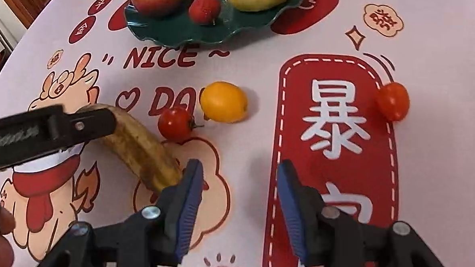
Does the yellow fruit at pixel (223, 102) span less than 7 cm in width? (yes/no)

yes

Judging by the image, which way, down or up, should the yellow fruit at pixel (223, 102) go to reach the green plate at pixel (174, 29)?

up

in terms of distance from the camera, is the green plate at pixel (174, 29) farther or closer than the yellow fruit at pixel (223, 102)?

farther

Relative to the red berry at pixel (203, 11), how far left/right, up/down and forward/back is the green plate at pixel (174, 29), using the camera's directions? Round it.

left 4 cm, then down 1 cm, then forward 3 cm

